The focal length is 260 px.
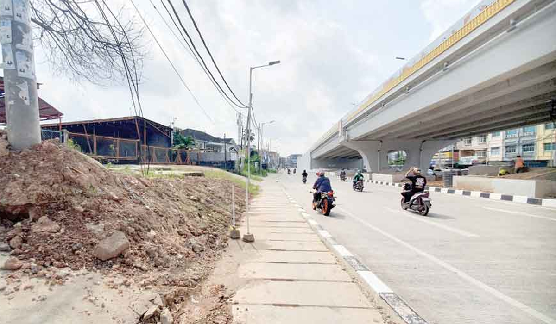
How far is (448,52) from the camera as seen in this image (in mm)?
11281

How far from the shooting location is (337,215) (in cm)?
762

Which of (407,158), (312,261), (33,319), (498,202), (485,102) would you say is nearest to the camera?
(33,319)

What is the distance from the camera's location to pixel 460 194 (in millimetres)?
13398

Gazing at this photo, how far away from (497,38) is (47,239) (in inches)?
510

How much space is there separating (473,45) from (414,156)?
2190 cm

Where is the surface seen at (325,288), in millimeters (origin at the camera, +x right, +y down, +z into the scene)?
(544, 1432, 2908)

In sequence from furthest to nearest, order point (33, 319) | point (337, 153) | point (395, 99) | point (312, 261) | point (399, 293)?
point (337, 153), point (395, 99), point (312, 261), point (399, 293), point (33, 319)

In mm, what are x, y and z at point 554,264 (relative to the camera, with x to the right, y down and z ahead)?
(3866, 1440, 3580)

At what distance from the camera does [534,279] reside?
10.4ft

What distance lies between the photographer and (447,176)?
55.3ft

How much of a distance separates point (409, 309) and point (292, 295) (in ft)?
3.76

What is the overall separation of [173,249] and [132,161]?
1523 centimetres

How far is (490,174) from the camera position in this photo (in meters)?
21.4

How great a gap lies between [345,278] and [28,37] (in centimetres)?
518

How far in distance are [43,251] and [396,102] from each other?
19.1 meters

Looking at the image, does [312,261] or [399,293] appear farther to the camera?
[312,261]

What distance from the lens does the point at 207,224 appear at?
4996mm

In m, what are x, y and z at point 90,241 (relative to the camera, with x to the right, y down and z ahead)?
(-1.97, 0.84, 2.69)

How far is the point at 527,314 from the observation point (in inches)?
96.3

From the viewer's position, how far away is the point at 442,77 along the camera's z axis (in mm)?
12602

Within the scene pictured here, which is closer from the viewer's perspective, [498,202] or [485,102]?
[498,202]

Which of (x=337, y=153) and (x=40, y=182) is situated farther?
(x=337, y=153)
